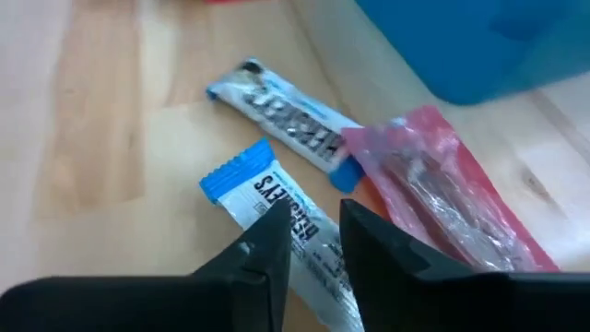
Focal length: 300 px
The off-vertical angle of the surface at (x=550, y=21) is 7°.
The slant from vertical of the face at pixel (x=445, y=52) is 6°.
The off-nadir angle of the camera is 32°.
